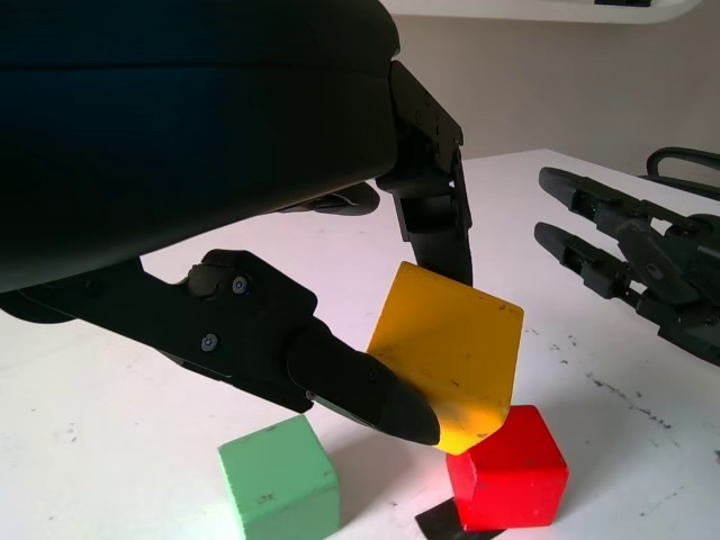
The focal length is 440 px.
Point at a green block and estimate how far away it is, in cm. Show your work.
Pixel: (281, 477)
Edge pixels: (234, 499), (333, 471)
Apparent size = sqrt((333 - 234)^2 + (499 - 471)^2) = 103 px
True size ≈ 4.7 cm
Depth = focal length * true size / apparent size = 440 * 4.7 / 103 = 20.1 cm
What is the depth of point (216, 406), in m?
0.32
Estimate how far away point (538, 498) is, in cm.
22.4
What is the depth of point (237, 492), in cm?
20.3
